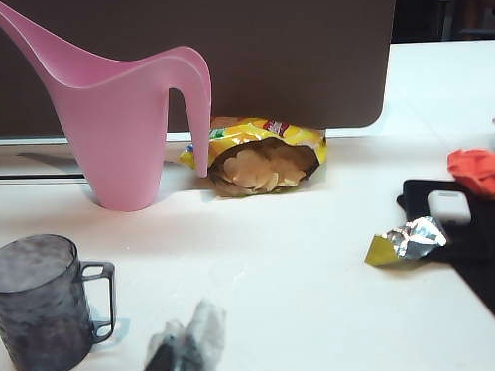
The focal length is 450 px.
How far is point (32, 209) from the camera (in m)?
0.64
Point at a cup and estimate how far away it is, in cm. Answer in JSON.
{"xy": [46, 304], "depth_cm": 35.8}
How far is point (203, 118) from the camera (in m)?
0.55
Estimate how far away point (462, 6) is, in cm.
364.4
